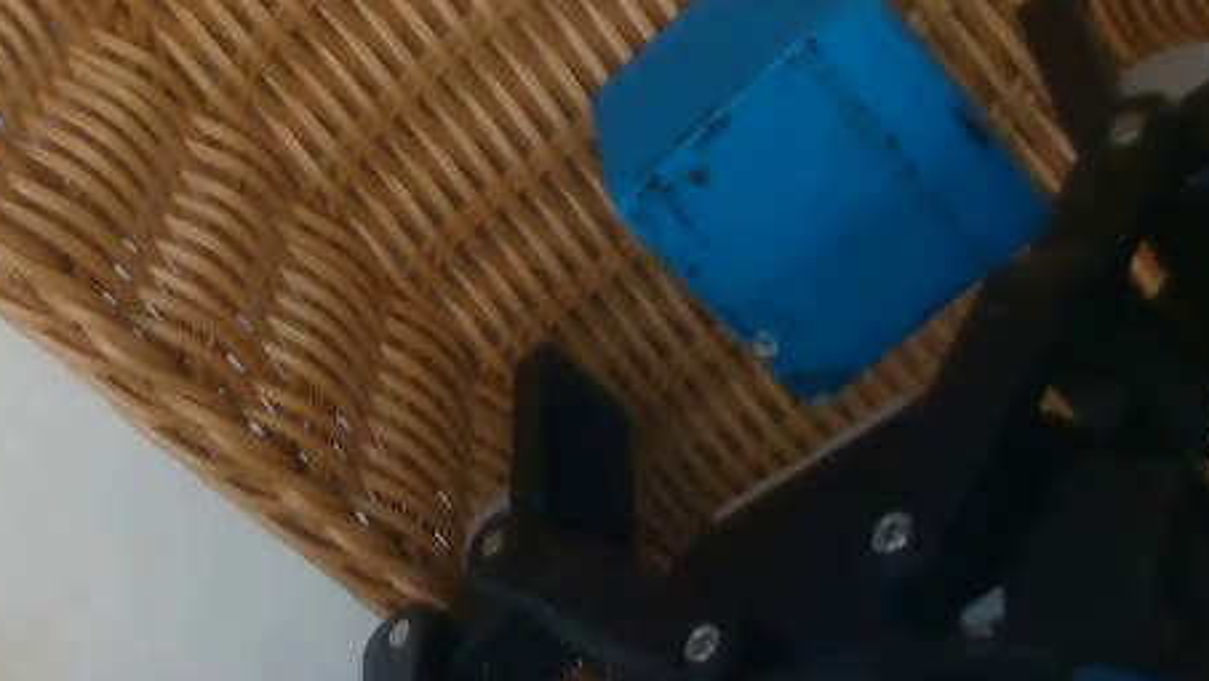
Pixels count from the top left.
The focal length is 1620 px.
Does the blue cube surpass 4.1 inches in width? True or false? False
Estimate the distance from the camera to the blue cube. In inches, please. 9.5 inches
